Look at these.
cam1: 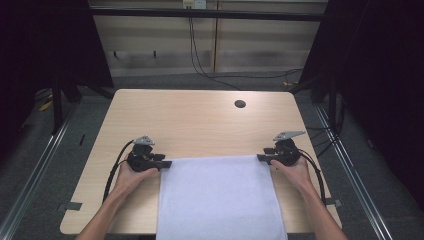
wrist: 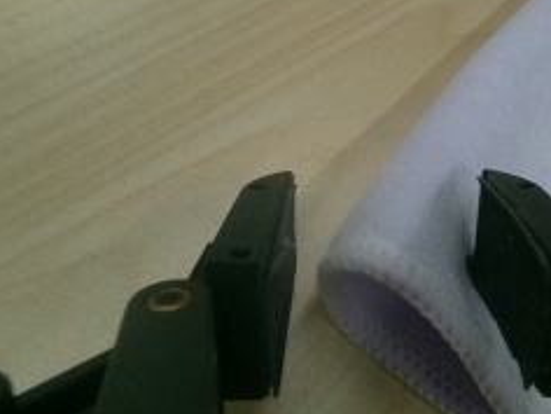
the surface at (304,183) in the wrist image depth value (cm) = 13.1
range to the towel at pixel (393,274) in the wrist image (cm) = 9.1
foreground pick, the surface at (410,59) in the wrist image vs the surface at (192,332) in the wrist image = surface at (192,332) in the wrist image
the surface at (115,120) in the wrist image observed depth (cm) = 13.0
